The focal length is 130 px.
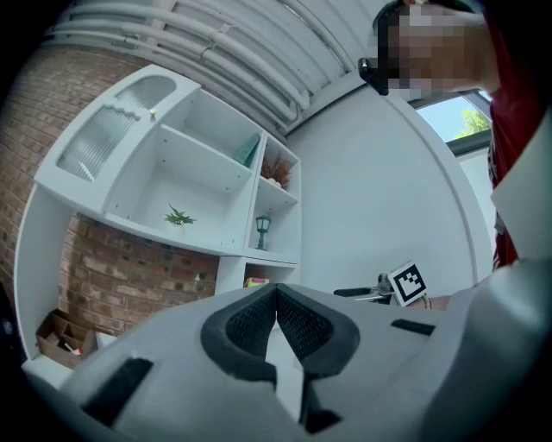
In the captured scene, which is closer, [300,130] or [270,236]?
[270,236]

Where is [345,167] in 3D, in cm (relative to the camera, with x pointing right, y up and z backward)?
(46.0, 35.1, -77.7)

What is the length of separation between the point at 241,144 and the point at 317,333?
869 mm

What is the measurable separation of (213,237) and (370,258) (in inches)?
29.53

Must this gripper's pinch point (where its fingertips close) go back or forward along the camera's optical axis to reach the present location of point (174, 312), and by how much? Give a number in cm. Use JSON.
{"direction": "back", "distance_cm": 5.8}

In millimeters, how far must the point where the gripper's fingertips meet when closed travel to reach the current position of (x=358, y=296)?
203

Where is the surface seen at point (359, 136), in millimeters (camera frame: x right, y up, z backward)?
(592, 593, -749)

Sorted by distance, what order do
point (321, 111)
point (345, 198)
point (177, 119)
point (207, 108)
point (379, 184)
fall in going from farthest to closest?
point (321, 111)
point (345, 198)
point (379, 184)
point (207, 108)
point (177, 119)

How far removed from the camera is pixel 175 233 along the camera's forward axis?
1.166 ft

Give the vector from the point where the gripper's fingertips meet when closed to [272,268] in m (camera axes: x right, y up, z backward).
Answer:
(-0.032, -0.214, -0.567)

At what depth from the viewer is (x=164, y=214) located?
451mm

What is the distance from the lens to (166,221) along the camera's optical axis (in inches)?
14.11

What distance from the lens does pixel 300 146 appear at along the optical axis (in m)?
1.220

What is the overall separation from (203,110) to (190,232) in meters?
0.619

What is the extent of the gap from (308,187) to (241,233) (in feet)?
2.329

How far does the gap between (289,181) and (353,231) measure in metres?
0.476

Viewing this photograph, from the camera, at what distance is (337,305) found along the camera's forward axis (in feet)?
0.225

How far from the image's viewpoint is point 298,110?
1.103m

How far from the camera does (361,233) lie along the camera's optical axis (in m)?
0.592

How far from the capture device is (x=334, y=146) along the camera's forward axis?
35.31 inches

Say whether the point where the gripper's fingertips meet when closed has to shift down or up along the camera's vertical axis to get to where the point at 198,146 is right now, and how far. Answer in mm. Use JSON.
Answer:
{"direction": "up", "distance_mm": 308}

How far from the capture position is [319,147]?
101.4 cm

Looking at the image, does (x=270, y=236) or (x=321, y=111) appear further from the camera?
(x=321, y=111)

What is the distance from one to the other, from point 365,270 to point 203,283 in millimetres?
780

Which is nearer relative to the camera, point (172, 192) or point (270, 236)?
point (172, 192)

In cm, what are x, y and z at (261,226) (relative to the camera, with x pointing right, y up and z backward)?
(-6.9, -3.3, -59.8)

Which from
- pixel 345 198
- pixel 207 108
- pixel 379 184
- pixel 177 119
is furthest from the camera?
pixel 345 198
